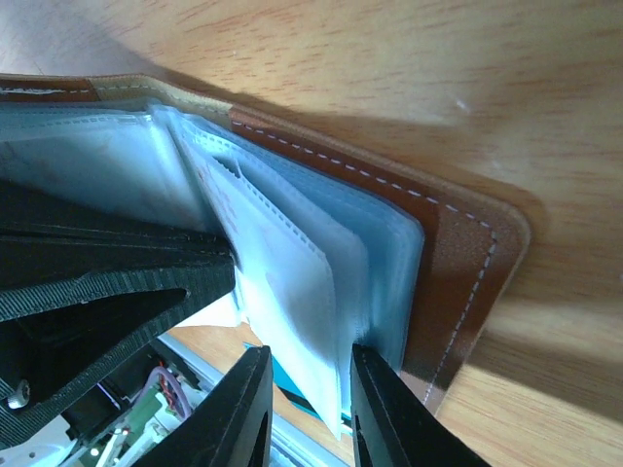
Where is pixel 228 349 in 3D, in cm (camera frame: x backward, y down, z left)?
(-24.9, 7.8, 5.2)

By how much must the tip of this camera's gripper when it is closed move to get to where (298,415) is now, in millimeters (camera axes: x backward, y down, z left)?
(-144, 83, 7)

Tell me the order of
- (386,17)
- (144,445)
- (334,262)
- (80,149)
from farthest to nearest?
(144,445), (80,149), (334,262), (386,17)

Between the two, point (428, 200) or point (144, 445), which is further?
point (144, 445)

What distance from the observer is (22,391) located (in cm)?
10.0

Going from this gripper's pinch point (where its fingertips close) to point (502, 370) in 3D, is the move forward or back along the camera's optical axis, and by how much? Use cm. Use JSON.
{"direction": "back", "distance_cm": 1.8}

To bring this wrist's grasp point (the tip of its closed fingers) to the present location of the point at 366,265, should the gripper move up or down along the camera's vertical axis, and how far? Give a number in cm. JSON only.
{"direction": "up", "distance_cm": 2.7}

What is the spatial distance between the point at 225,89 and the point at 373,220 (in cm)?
4.1

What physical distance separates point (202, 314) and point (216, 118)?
0.086 meters

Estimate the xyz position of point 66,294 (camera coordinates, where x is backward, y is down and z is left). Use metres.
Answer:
(-0.087, 0.015, 0.056)

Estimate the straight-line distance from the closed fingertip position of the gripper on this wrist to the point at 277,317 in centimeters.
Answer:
1.9

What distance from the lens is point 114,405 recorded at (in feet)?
1.505

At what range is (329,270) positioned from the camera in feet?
0.240

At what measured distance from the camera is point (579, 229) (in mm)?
49

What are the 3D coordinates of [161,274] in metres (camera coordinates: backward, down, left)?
(-0.101, 0.012, 0.039)

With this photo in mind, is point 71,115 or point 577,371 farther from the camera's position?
point 71,115

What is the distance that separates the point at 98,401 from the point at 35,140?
1.502 feet

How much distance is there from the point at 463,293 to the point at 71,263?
0.086m

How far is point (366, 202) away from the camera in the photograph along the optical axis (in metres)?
0.067

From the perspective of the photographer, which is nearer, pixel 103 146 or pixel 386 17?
pixel 386 17

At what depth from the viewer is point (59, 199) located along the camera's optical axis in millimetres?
101

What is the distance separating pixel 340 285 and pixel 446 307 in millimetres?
21

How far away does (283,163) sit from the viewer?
0.248 ft

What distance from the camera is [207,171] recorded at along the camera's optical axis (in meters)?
0.090

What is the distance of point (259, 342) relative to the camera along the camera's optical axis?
0.187 meters

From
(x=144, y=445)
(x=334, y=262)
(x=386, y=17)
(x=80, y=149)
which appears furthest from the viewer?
(x=144, y=445)

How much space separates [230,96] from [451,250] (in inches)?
2.08
